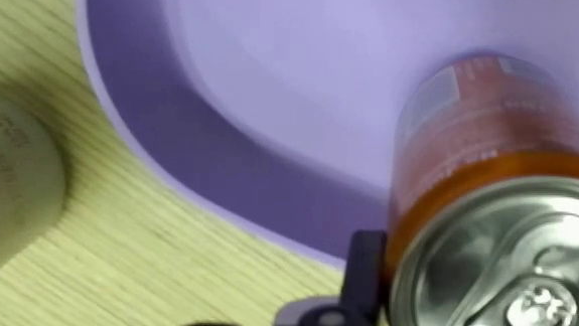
The orange can located at 532,236 has a depth from the camera of 12.4 centimetres.
The depth of the purple plate located at 290,16 is 22.5 centimetres.
Relative to the camera, the spot at pixel 228,275 sits at a depth of 25.5 centimetres.
Of the spot at pixel 568,52 and the spot at pixel 57,96, the one in front from the camera's view is the spot at pixel 568,52.
The spot at pixel 22,50 has a depth from the camera of 24.6 centimetres.
The spot at pixel 22,154 has a depth from the camera of 23.0 centimetres.
